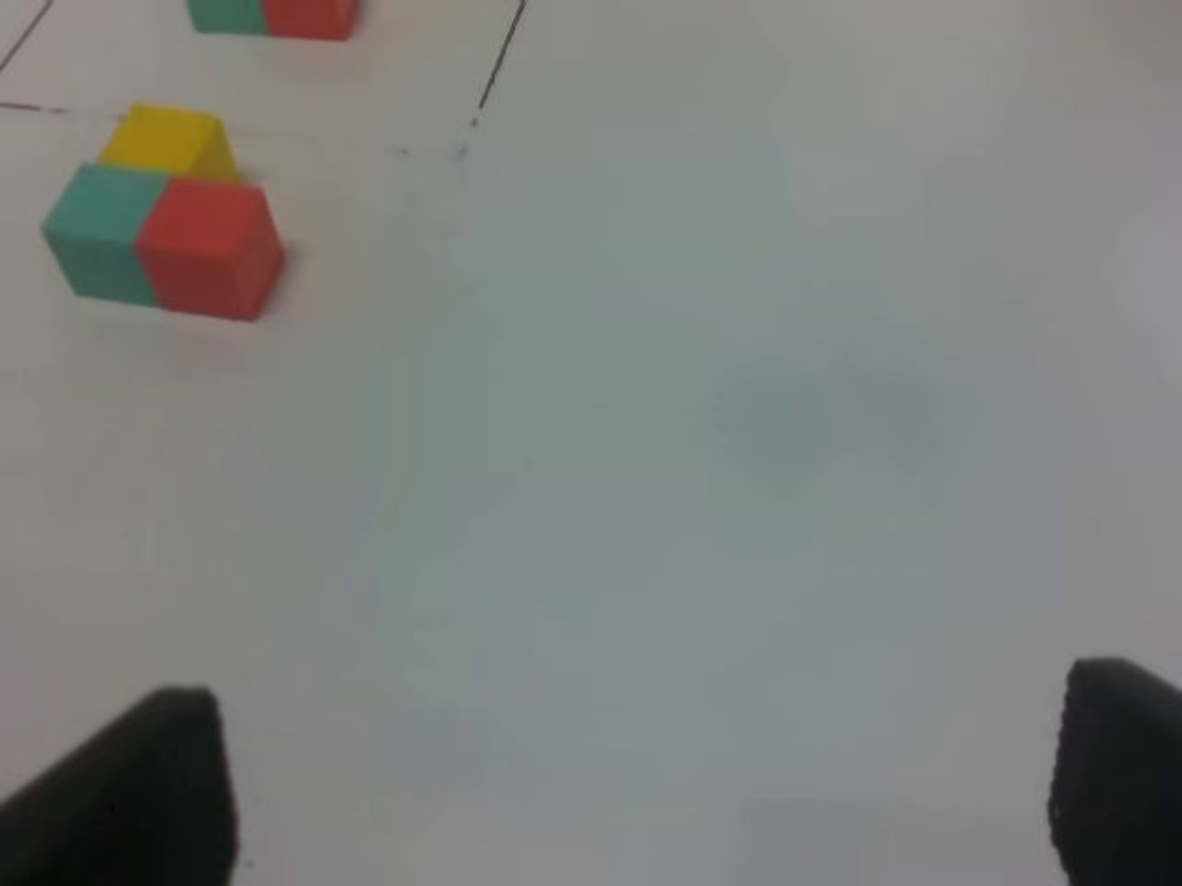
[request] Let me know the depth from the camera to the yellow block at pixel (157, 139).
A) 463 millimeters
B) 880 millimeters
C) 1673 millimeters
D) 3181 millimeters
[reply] A) 463 millimeters
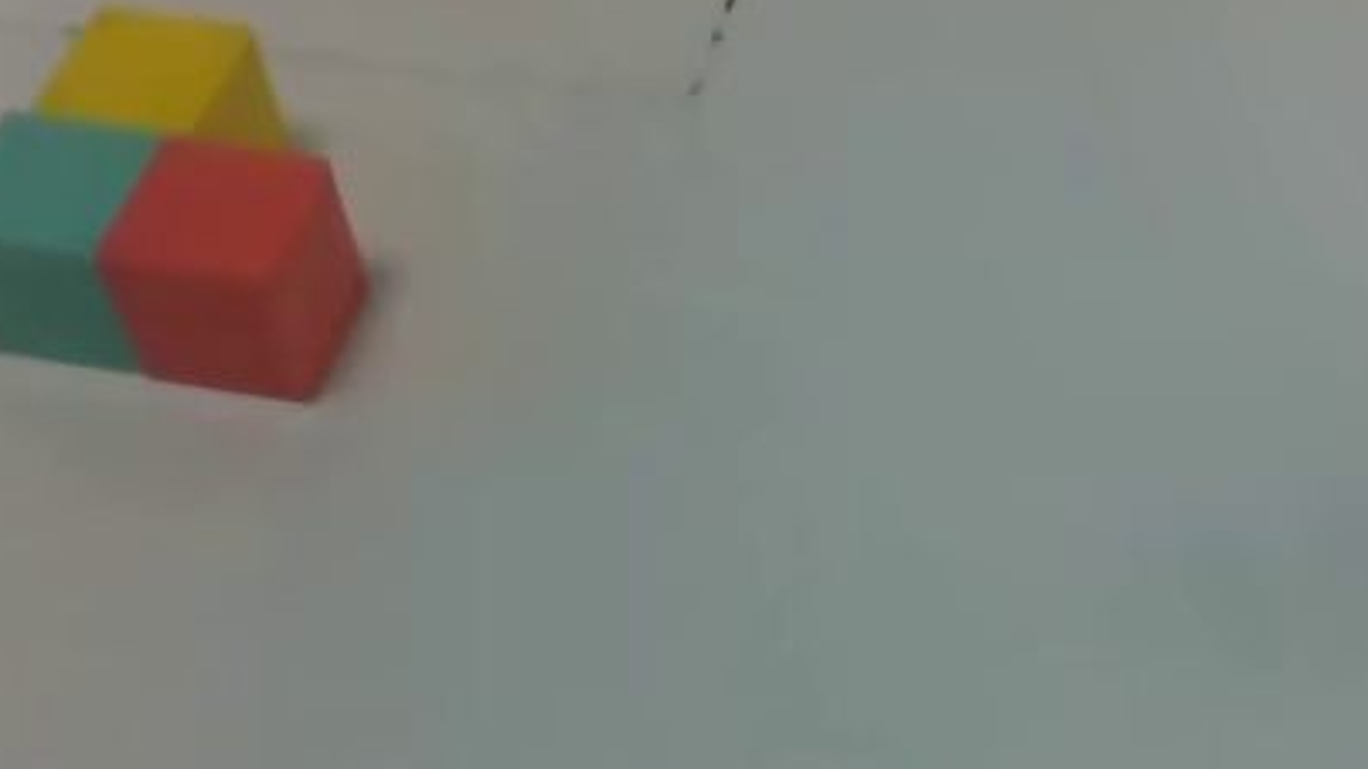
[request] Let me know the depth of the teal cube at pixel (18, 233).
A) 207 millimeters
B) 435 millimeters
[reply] B) 435 millimeters
